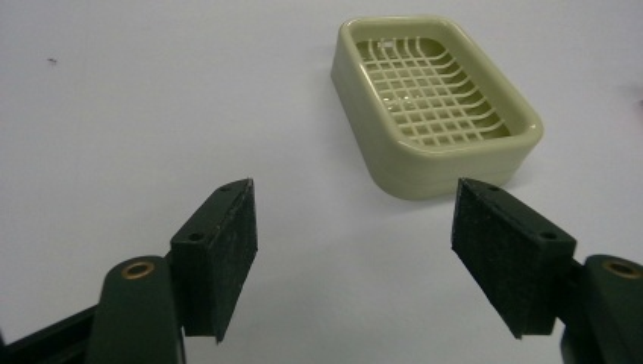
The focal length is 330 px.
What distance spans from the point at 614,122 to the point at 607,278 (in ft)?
0.73

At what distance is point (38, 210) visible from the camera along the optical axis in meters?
0.15

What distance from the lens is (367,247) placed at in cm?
15.4

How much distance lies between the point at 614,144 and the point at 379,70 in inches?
6.14

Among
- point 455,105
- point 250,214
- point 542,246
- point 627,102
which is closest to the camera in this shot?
point 542,246

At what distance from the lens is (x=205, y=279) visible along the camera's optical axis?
0.07 meters

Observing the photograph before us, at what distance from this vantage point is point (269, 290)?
5.47 inches

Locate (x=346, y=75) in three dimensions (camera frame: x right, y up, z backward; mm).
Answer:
(15, 64, -198)

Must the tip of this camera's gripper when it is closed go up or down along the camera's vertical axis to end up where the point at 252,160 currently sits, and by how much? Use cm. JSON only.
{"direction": "up", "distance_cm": 2.0}

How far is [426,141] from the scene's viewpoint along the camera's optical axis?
0.18m

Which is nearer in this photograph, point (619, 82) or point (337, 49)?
point (337, 49)

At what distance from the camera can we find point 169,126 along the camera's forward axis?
190 millimetres

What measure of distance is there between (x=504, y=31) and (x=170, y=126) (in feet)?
0.92

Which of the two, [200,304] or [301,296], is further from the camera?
[301,296]

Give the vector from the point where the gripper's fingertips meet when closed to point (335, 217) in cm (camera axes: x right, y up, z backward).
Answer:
(-0.3, -1.0, -4.8)

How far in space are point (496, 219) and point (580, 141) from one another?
0.581 ft

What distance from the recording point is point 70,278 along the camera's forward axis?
136mm

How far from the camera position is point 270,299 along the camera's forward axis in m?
0.14

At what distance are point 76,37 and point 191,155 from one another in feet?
0.49

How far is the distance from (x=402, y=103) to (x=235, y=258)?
0.474ft

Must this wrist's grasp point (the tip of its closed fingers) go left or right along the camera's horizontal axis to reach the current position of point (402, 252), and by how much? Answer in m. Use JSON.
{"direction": "right", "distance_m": 0.028}

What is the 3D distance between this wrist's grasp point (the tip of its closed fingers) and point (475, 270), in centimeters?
4.4

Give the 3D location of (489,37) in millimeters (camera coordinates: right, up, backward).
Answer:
(140, 121, -273)

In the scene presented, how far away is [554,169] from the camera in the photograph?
0.627 feet

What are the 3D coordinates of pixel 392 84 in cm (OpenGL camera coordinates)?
(4.4, 6.1, -20.5)

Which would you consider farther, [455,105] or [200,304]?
[455,105]

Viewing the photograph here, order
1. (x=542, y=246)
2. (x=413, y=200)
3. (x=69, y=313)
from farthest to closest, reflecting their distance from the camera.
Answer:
(x=413, y=200), (x=69, y=313), (x=542, y=246)
